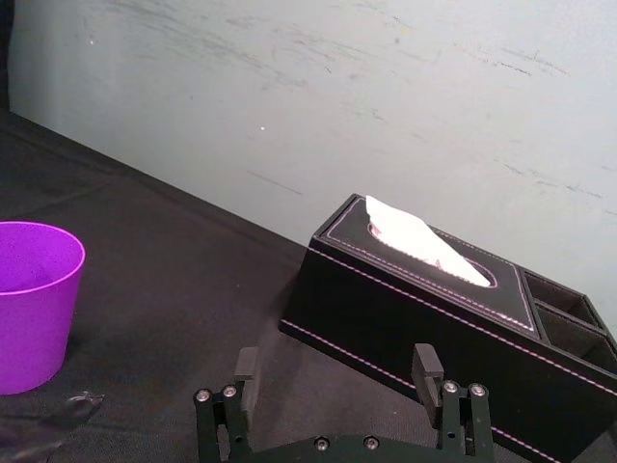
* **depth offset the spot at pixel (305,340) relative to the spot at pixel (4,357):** 12.6 cm
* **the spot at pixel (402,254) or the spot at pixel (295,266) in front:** the spot at pixel (402,254)
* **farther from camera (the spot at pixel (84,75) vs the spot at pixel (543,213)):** the spot at pixel (84,75)
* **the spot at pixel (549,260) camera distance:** 61.0 cm
